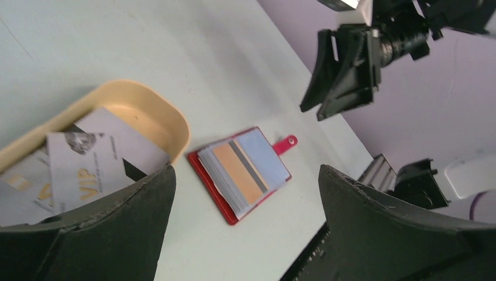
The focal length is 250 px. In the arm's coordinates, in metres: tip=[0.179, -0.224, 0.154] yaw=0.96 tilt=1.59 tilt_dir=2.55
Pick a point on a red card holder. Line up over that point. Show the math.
Red card holder: pixel (288, 143)
Spot straight below the gripper: (155, 242)
Error right in the image ≈ 0.186 m
Error up in the image ≈ 0.210 m
Image right, in the arm's axes = (cos(yaw), sin(yaw)) = (cos(0.96), sin(0.96)) = (0.574, 0.819)
Image up, in the arm's axes = (-sin(yaw), cos(yaw)) = (-0.819, 0.574)
Move = error right × image right + error up × image up = 0.186 × (0.574, 0.819) + 0.210 × (-0.819, 0.574) = (-0.065, 0.273) m
Target = tip + move = (0.179, -0.224) + (-0.065, 0.273) = (0.114, 0.049) m
Distance to move = √((-0.065)² + 0.273²) = 0.281 m
Lined up before moving (within 0.02 m)? 0.281 ≥ 0.02, so no
